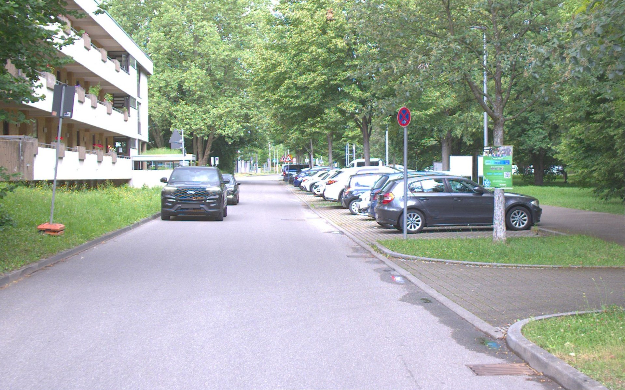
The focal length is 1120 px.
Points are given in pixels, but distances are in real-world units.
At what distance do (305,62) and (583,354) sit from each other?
38128 mm

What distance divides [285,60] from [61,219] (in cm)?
2532

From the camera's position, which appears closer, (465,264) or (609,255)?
(465,264)

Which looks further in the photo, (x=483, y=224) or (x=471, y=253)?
(x=483, y=224)

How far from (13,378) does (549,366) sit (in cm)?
414

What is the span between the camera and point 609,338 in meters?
9.68

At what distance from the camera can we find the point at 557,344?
32.1ft

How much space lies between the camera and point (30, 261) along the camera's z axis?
1678 centimetres

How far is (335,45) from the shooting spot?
1786 inches

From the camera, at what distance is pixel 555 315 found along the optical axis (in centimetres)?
1246

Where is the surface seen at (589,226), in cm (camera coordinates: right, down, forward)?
(687, 86, 2749)

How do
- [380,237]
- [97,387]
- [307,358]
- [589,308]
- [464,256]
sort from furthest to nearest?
[380,237], [464,256], [589,308], [307,358], [97,387]

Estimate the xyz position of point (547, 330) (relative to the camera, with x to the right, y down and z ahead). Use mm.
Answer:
(2251, 1312, 10579)

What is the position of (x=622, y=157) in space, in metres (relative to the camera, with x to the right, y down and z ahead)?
(9.54, -1.03, 34.15)

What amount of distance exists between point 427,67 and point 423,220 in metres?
8.41

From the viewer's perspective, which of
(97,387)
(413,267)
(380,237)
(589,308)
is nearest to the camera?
(97,387)

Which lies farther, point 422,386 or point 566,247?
point 566,247

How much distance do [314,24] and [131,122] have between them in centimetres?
2587

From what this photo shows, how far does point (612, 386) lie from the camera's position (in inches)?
307

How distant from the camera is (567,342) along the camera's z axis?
976 centimetres

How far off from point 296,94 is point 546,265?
2842cm

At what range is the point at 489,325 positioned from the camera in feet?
38.0

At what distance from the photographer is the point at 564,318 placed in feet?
38.9
